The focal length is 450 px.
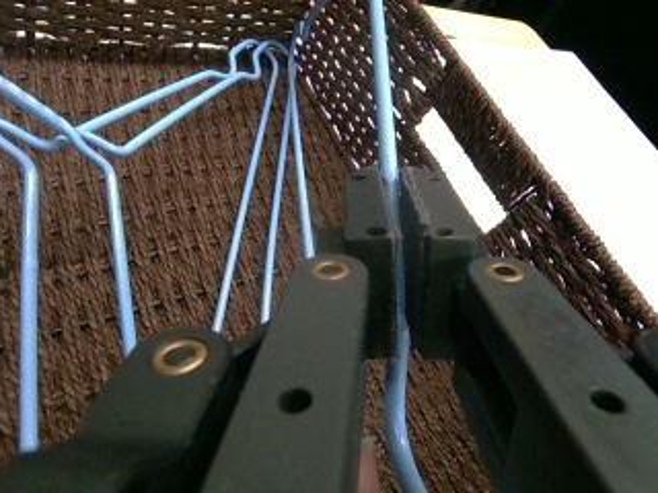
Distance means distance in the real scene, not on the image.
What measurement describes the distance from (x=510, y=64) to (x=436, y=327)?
1.882 ft

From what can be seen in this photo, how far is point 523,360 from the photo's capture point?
2.31 inches

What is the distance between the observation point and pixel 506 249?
0.23 m

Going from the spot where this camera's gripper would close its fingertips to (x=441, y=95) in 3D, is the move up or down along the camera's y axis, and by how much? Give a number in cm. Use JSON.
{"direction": "up", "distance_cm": 8.0}

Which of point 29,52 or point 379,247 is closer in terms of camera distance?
point 379,247

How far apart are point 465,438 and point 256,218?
174mm

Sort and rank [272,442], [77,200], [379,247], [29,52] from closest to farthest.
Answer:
[272,442] < [379,247] < [77,200] < [29,52]

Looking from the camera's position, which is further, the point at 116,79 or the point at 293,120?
the point at 293,120

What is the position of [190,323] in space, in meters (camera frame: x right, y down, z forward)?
(-0.067, 0.038, 0.223)

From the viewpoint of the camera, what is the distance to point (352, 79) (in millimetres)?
310

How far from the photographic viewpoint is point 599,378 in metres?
0.05

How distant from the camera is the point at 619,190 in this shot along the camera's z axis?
49.2 centimetres

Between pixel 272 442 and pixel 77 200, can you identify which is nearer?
pixel 272 442

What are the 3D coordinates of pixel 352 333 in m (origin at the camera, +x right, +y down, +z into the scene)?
(0.004, 0.013, 0.065)

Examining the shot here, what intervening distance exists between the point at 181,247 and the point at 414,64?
0.17 meters

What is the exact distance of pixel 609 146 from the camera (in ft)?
1.78

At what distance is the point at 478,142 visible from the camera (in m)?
0.23

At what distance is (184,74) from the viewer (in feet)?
1.03

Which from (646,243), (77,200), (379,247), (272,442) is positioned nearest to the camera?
(272,442)

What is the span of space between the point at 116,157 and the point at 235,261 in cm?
9.0

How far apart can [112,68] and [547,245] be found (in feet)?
0.92

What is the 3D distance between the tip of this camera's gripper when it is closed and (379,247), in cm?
1.9

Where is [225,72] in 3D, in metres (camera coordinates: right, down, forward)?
(-0.074, -0.125, 0.328)

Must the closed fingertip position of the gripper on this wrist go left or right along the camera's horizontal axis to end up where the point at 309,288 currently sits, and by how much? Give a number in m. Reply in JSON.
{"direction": "left", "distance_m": 0.017}

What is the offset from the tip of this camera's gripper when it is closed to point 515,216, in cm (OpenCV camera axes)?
(8.1, -1.1, 11.3)

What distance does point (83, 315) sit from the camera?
0.690 ft

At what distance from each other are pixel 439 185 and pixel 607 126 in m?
0.61
